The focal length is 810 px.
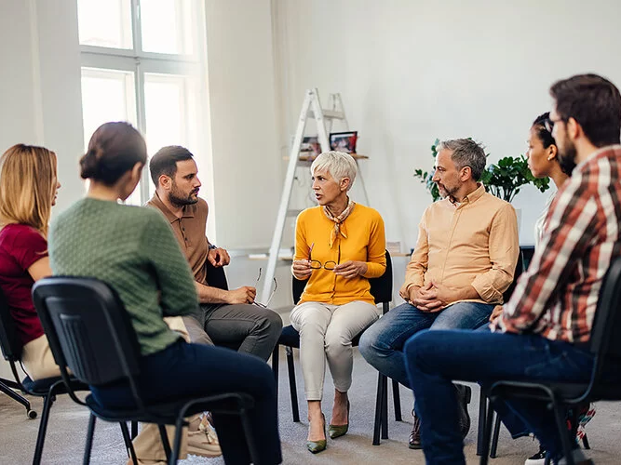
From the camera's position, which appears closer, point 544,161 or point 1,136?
point 544,161

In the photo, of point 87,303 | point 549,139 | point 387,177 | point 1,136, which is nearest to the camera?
point 87,303

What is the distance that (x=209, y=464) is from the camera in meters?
3.03

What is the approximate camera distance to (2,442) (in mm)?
3524

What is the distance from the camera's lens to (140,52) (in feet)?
18.2

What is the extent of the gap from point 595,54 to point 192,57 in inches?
108

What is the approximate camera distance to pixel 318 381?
3.17 meters

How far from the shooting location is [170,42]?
5736 mm

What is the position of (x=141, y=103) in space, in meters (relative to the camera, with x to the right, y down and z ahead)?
(-1.16, -0.88, 5.54)

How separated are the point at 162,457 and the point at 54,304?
951 mm

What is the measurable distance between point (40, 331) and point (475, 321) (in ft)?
4.99

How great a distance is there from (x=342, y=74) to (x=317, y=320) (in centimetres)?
313

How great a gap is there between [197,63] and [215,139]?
1.86ft

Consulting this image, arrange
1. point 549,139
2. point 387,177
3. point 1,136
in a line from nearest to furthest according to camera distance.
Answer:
point 549,139
point 1,136
point 387,177

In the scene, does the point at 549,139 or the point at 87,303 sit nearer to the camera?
the point at 87,303

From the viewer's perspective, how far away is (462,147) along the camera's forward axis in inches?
126

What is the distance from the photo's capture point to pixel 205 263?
3.36 m

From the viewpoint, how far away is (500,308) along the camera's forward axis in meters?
2.83

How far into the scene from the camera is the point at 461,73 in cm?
531

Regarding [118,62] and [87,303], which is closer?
[87,303]

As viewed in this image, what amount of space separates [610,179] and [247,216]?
166 inches

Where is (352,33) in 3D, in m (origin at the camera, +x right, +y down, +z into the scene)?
(0.31, -1.46, 5.91)

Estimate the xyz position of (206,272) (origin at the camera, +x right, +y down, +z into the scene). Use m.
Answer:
(-0.43, 0.17, 3.36)
